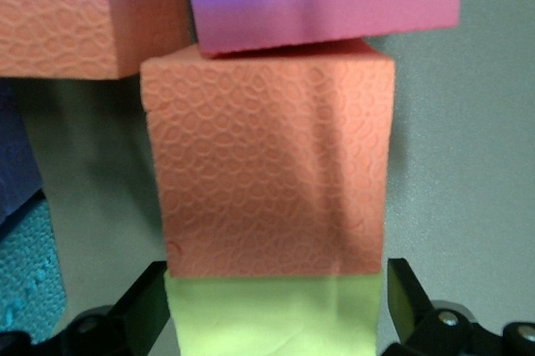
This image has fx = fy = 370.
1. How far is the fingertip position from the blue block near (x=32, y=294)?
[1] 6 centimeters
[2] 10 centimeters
2
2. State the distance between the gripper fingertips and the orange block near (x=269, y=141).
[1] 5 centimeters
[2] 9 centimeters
2
